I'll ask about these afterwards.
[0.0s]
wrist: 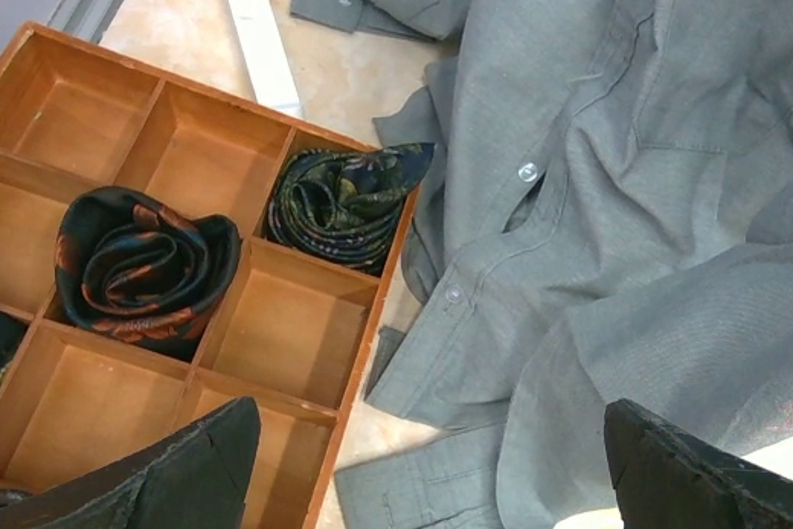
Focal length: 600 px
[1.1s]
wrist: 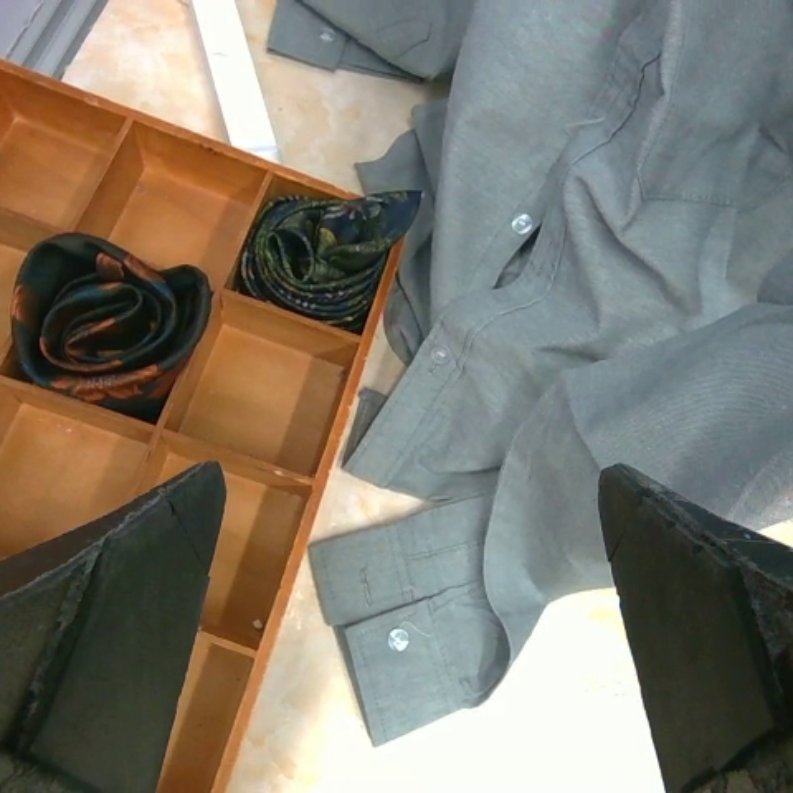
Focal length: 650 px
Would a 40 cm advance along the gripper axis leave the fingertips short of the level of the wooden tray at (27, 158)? Nope.
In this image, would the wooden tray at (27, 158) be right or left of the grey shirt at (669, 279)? Left.
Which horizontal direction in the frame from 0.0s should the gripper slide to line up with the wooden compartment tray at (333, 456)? Left.
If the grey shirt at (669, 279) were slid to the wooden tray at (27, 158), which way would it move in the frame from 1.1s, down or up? Up.
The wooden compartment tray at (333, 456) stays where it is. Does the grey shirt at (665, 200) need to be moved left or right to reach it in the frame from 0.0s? Left.
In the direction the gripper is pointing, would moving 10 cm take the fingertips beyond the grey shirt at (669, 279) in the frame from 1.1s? Nope.
